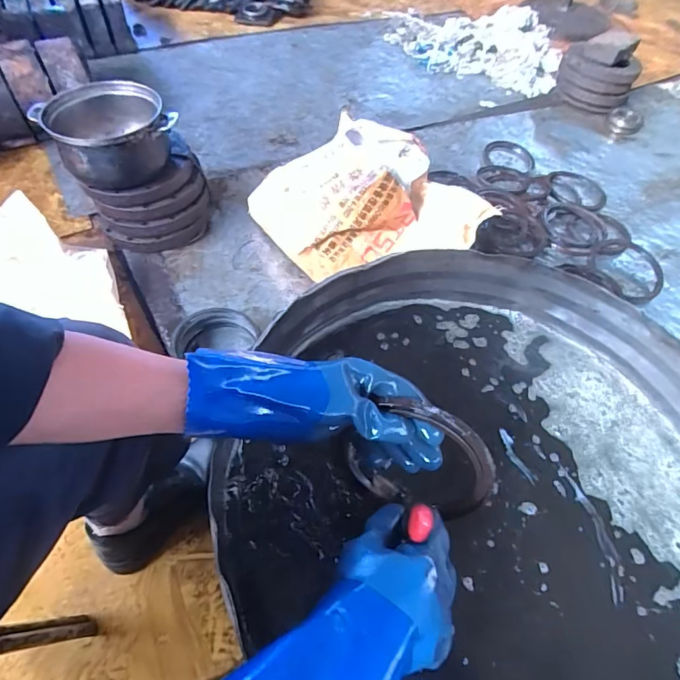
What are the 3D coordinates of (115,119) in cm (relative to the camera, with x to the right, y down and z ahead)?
(-43.3, -42.5, 87.9)

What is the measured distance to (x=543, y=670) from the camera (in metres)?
0.411

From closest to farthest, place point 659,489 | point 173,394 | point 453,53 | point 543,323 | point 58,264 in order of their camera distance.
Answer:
point 173,394, point 659,489, point 543,323, point 58,264, point 453,53

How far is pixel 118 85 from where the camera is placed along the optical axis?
0.845 m

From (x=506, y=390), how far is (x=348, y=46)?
48.49 inches

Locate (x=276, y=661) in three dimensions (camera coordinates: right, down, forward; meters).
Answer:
(-0.036, 0.182, 0.258)

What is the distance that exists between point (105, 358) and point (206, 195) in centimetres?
68.4

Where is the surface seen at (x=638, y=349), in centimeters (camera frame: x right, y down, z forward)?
(35.6, 1.1, 54.5)

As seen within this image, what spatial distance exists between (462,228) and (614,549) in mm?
585

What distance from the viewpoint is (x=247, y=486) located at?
1.540 feet

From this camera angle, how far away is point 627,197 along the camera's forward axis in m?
1.135

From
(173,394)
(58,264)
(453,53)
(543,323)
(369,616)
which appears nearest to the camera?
(369,616)

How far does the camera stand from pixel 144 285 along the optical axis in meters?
0.916

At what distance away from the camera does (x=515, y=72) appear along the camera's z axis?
4.372 ft

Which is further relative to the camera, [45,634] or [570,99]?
[570,99]

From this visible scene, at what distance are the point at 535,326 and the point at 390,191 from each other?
351 mm

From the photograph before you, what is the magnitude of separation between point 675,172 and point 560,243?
1.508 ft

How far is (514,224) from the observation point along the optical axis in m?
1.018

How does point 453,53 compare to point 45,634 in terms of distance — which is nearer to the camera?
point 45,634

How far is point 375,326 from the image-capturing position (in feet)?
2.045

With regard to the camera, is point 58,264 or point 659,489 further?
point 58,264

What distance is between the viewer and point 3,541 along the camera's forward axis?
15.01 inches

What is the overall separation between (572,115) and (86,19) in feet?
4.560
